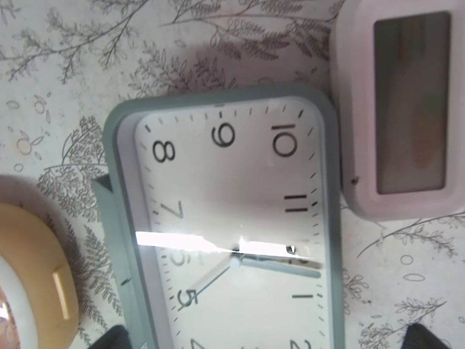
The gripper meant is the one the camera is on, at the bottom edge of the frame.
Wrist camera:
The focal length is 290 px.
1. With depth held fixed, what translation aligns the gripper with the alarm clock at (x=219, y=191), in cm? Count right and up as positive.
(-2.4, 2.2)
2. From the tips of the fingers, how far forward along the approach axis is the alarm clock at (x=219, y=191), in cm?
5.7
